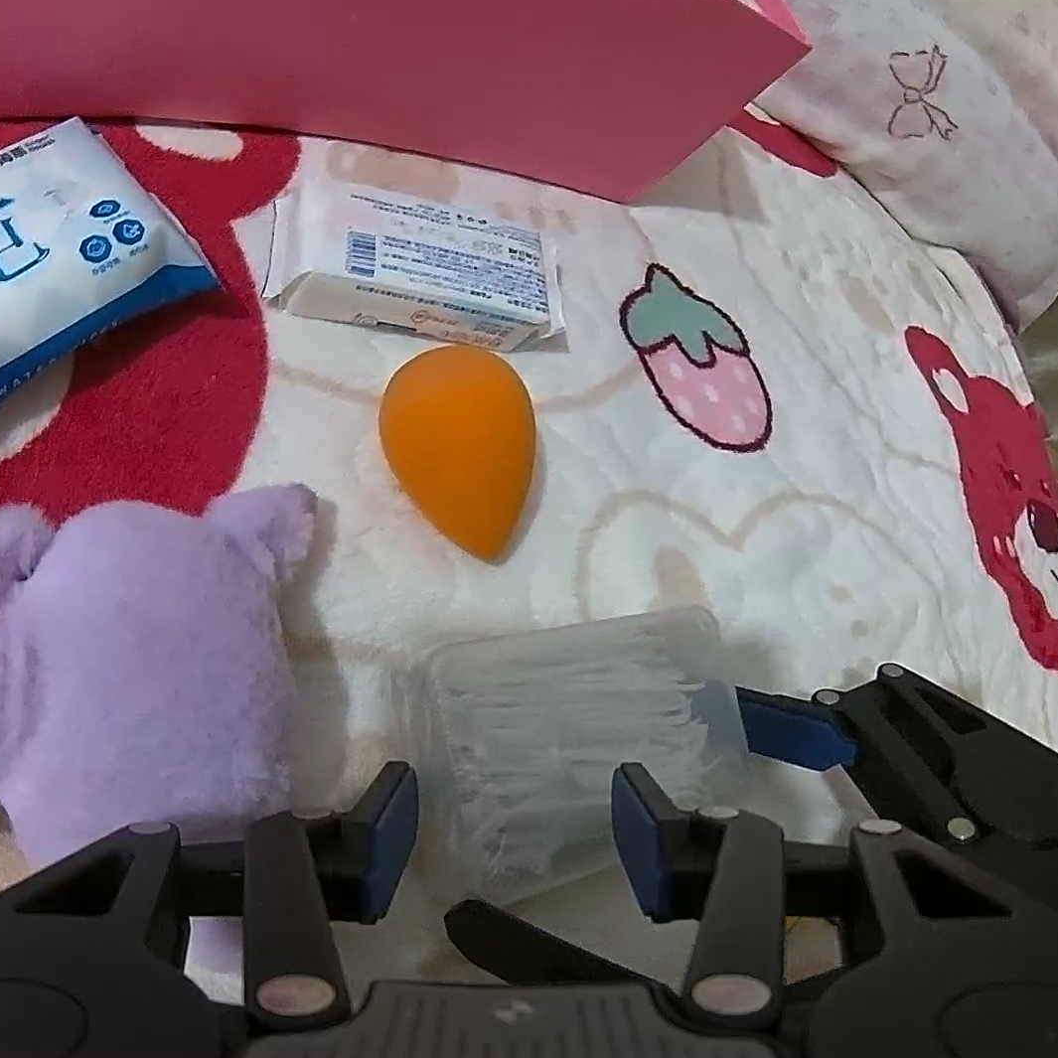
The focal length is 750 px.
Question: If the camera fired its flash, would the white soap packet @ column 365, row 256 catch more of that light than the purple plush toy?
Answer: No

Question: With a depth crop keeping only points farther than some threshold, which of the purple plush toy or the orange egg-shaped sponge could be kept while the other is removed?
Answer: The orange egg-shaped sponge

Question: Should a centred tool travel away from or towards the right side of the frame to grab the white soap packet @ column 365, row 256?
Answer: Away from

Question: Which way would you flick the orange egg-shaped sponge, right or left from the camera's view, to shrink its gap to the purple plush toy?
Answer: Left

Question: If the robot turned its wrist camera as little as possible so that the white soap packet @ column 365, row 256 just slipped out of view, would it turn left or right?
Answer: Right

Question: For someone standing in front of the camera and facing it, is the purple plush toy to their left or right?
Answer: Right

